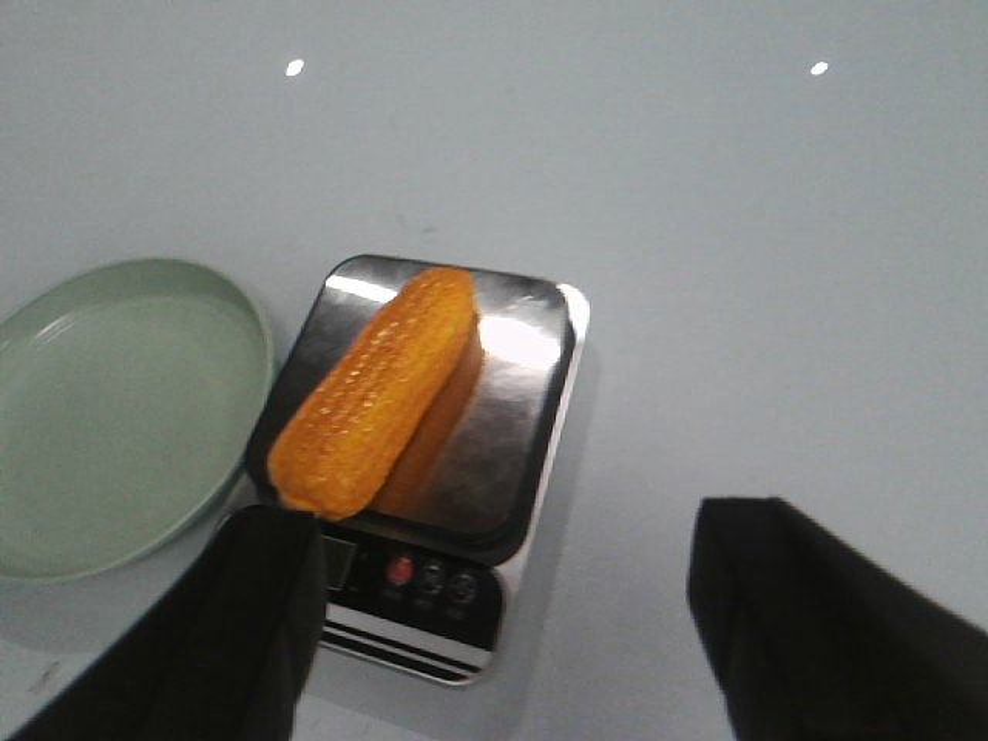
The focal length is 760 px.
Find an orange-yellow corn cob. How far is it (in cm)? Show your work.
Position in the image: (331, 459)
Edge pixels: (340, 362), (421, 419)
Size in the image = sqrt((421 - 340)^2 + (419 - 362)^2) = 99 px
Real size ≈ 4.4 cm
Depth = focal length * real size / size in the image = 760 * 4.4 / 99 = 33.8 cm
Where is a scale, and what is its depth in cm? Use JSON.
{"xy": [426, 567], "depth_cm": 33.1}
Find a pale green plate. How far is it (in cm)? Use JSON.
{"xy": [135, 369], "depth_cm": 44.0}
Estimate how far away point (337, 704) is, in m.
0.330
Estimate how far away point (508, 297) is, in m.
0.386
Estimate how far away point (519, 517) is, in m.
0.327
